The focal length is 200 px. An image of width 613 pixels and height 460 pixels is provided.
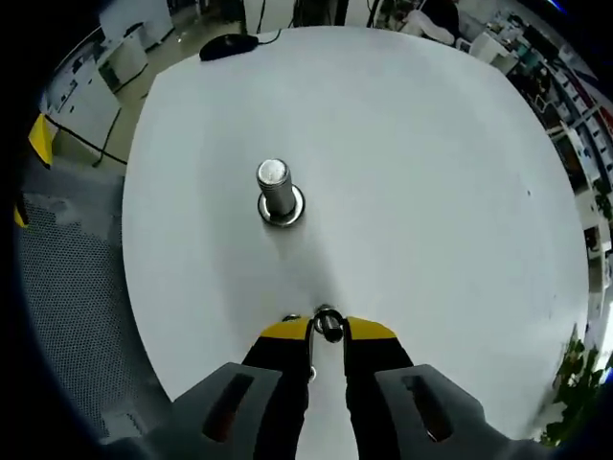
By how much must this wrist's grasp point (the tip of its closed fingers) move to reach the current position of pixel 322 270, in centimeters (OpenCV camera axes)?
(-0.9, -2.3, 3.0)

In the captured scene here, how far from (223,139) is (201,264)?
0.13 meters

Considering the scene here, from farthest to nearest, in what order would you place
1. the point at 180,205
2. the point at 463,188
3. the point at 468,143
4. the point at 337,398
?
the point at 468,143
the point at 463,188
the point at 180,205
the point at 337,398

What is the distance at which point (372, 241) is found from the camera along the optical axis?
16.6 centimetres

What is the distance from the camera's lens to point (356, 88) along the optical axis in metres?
0.21

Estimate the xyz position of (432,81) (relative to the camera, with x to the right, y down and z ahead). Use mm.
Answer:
(198, -261, 244)

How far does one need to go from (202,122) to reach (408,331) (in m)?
0.31

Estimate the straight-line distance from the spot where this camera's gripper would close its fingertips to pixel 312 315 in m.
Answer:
0.03

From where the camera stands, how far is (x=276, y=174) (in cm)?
10.2

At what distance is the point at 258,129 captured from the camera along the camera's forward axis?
0.18 meters

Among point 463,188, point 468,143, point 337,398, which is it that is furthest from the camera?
point 468,143

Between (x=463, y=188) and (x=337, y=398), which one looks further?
(x=463, y=188)

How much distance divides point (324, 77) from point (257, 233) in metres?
0.22

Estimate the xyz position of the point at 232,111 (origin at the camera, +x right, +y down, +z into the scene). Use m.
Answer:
(-0.102, -0.138, 0.190)

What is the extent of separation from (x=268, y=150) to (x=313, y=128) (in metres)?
0.05

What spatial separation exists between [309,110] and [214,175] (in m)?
0.12

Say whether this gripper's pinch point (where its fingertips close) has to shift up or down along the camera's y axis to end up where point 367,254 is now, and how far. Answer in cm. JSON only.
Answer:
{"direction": "up", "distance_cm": 3.5}

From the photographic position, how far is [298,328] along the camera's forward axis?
0.09 m

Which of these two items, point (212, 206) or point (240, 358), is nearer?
point (240, 358)

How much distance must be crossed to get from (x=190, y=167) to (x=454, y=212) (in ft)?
0.92

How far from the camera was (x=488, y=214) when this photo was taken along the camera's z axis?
186 millimetres

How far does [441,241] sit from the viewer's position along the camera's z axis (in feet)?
0.56

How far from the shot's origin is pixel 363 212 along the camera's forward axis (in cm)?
17.2

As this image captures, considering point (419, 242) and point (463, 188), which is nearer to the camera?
point (419, 242)

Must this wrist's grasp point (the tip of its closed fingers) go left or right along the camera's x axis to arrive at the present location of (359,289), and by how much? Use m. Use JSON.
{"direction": "right", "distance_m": 0.021}

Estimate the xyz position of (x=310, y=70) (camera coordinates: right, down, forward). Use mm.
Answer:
(-13, -222, 218)

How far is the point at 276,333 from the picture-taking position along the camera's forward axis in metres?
0.09
